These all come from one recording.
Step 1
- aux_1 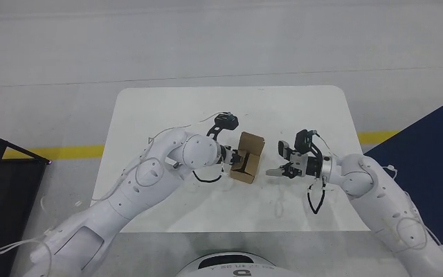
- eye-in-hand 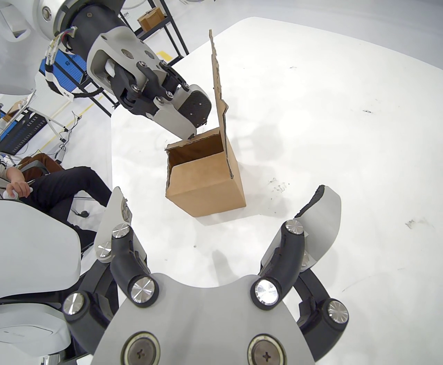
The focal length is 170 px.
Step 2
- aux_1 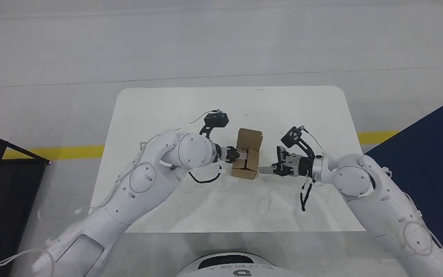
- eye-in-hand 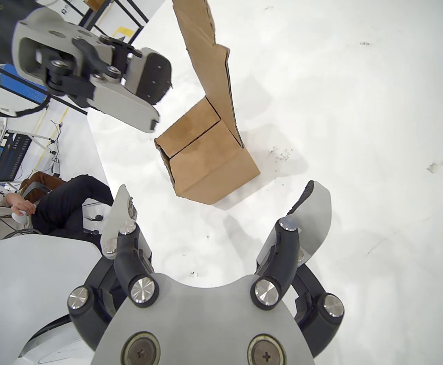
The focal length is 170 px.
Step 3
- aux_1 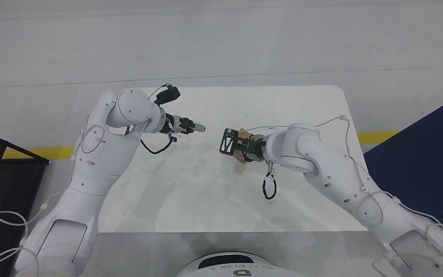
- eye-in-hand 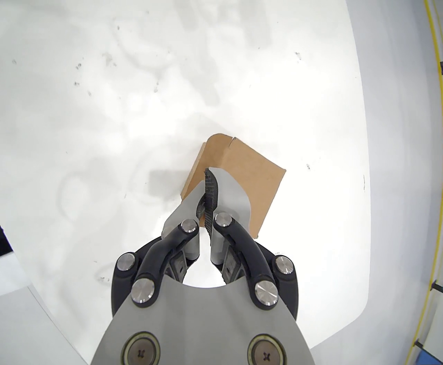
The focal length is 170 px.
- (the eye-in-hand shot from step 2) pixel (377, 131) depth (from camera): 6.0 inches
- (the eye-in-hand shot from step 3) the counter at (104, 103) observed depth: 7.9 inches
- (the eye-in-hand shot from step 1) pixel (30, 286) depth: 10.0 inches
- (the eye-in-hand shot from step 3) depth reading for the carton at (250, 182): 6.5 inches
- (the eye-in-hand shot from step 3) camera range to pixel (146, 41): 7.9 inches
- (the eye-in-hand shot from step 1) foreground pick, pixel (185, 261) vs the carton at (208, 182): The carton at (208, 182)
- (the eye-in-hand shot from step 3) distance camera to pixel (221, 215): 3.2 inches
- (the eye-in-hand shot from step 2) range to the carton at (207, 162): 6.2 inches
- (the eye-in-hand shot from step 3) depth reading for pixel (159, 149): 8.7 inches
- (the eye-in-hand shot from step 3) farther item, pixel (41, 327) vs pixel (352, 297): Pixel (352, 297)
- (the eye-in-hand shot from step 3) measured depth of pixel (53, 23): 6.9 inches
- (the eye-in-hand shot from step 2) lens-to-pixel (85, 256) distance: 14.0 inches
